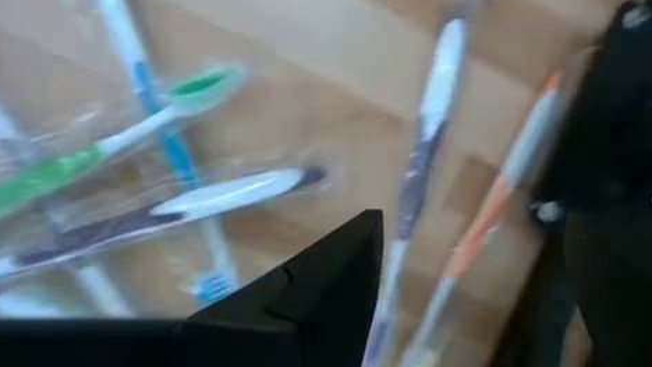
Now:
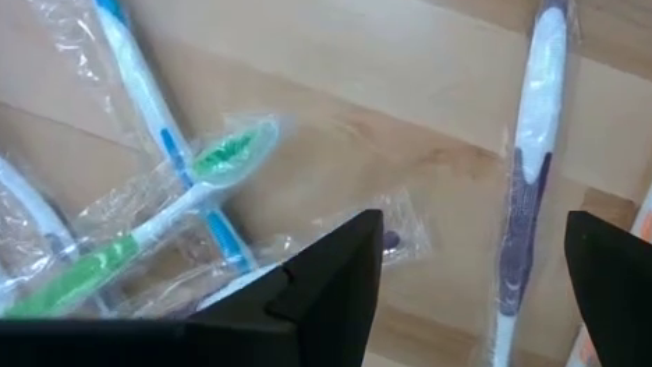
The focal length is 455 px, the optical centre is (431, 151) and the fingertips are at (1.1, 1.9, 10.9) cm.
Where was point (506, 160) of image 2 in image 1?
[412, 123]
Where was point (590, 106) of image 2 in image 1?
[474, 92]
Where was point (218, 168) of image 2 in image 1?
[188, 97]
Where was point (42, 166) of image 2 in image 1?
[11, 80]
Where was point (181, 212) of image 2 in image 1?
[147, 131]
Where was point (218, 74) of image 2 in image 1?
[189, 26]
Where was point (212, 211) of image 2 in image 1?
[175, 133]
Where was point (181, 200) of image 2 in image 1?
[149, 121]
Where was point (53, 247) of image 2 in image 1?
[9, 152]
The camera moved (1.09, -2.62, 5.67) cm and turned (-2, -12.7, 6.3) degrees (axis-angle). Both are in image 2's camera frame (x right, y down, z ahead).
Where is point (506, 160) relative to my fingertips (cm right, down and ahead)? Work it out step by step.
In image 1: (412, 123)
Lens distortion: small
Without the rotation = (412, 123) rotated by (2, 12.7, -6.3) degrees = (510, 103)
Parallax in y = 103 - 160 = -57 px
Pixels from centre = 103 - 151 = -48 px
Depth = (focal length * move down - pixels from centre * move ahead) / parallax = (455 * (-2.62) - (-48) * 5.67) / (-57) = (-1192.1 - (-272.16)) / (-57) = -919.94 / (-57) = 16.1 cm
Right of the camera = (x - centre x) * depth / focal length = (506 - 431) * 16.1 / 455 = 2.7 cm
Down from the camera = (y - centre y) * depth / focal length = (160 - 151) * 16.1 / 455 = 0.3 cm
Offset = (right, down, depth) - fingertips = (2.7, 0.3, 16.1) - (1.1, 1.9, 10.9) = (1.6, -1.6, 5.2) cm
Would the fingertips close on that exact spot? no
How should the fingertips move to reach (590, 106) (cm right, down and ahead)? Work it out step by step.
In image 1: (474, 92)
Lens distortion: small
Without the rotation = (474, 92) rotated by (2, 12.7, -6.3) degrees = (572, 62)
Parallax in y = 62 - 106 = -44 px
Pixels from centre = 62 - 151 = -89 px
Depth = (focal length * move down - pixels from centre * move ahead) / parallax = (455 * (-2.62) - (-89) * 5.67) / (-44) = (-1192.1 - (-504.63)) / (-44) = -687.47 / (-44) = 15.6 cm
Right of the camera = (x - centre x) * depth / focal length = (590 - 431) * 15.6 / 455 = 5.5 cm
Down from the camera = (y - centre y) * depth / focal length = (106 - 151) * 15.6 / 455 = -1.5 cm
Offset = (right, down, depth) - fingertips = (5.5, -1.5, 15.6) - (1.1, 1.9, 10.9) = (4.4, -3.4, 4.7) cm
Would the fingertips close on that exact spot? no
